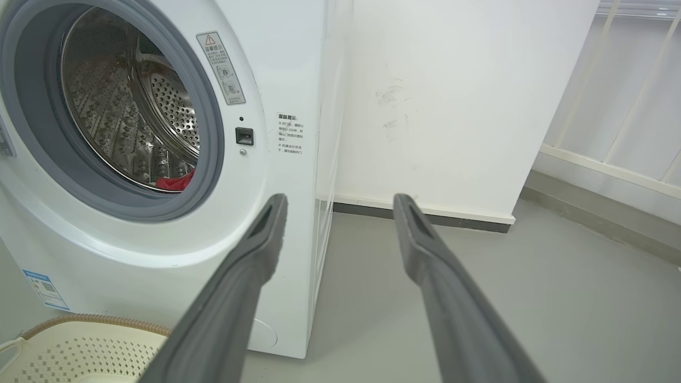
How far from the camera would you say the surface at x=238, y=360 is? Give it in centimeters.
6.7 centimeters
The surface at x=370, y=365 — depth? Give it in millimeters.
582 millimeters
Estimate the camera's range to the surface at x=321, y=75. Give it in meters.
0.293 meters
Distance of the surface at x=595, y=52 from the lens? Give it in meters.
1.130 meters
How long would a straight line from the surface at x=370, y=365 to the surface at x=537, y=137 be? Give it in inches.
33.3 inches
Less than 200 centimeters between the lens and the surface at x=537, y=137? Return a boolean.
True
